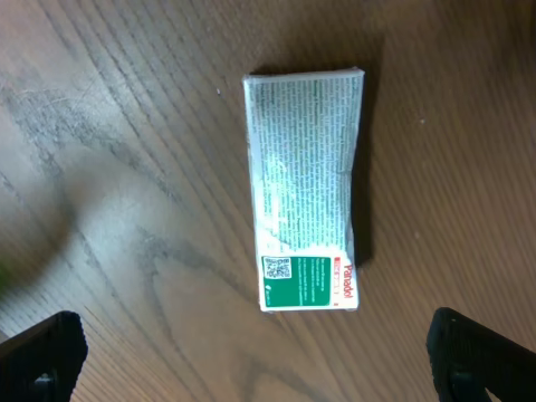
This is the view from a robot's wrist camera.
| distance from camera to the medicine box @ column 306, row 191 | 16 centimetres |
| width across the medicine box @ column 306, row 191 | 5 centimetres |
